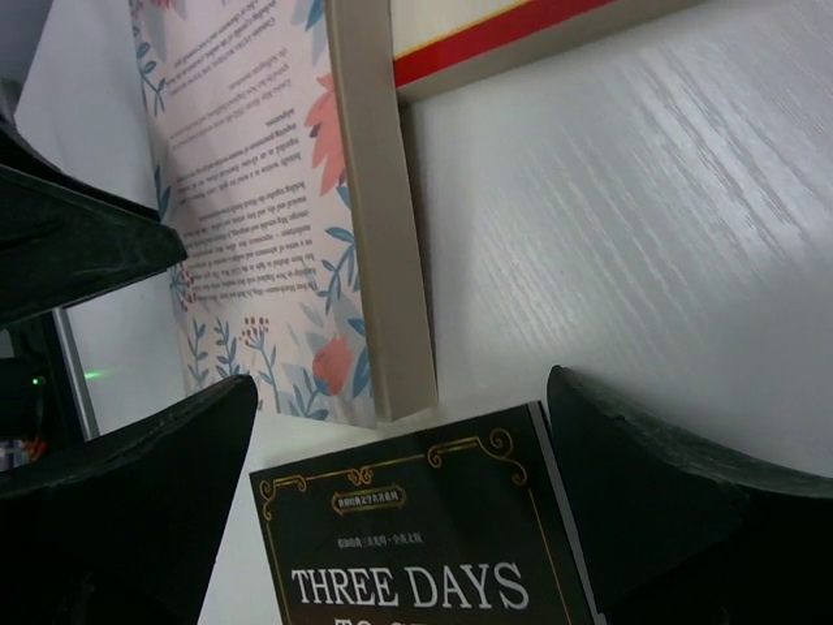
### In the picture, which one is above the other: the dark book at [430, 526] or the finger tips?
In the picture, the finger tips are above the dark book at [430, 526].

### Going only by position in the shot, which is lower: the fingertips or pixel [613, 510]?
Pixel [613, 510] is lower in the shot.

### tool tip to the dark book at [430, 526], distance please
I'd put it at 2.1 in.

